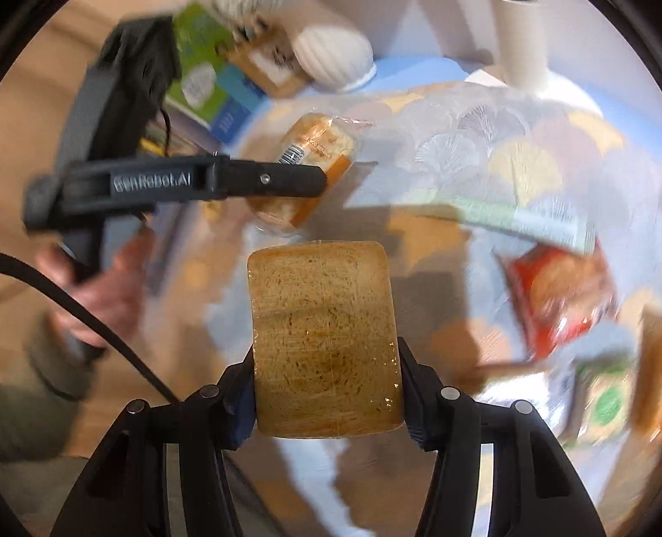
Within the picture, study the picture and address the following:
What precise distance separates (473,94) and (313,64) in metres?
0.198

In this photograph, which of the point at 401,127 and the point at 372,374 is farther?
the point at 401,127

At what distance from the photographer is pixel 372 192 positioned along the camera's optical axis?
0.696 feet

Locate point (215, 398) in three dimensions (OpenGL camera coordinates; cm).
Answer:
(-3.7, -4.1, -7.0)

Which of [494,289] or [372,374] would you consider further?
[494,289]

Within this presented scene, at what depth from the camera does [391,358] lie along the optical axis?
0.297 feet

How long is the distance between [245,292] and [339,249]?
187 millimetres

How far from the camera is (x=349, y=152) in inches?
6.49

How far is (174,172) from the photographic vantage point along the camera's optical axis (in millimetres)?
92

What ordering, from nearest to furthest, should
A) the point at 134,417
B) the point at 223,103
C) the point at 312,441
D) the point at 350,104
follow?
the point at 134,417 → the point at 312,441 → the point at 350,104 → the point at 223,103

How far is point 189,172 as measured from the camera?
0.096 metres

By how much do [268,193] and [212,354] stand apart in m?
0.215

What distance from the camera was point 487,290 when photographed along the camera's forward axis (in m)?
0.148

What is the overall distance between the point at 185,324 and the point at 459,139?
1.219 feet

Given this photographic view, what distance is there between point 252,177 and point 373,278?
7.6 centimetres

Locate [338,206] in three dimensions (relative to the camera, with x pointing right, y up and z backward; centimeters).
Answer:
(0.6, 5.5, -22.7)

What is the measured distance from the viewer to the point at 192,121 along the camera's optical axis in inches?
14.16

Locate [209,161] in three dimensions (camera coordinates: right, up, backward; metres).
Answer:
(-0.053, 0.047, -0.100)

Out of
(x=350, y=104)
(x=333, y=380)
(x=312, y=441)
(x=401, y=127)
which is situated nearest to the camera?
(x=333, y=380)

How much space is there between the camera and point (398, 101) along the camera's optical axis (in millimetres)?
214

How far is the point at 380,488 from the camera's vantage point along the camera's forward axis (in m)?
0.141

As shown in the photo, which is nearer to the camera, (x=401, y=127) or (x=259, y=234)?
(x=401, y=127)

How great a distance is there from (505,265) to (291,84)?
39.6 centimetres
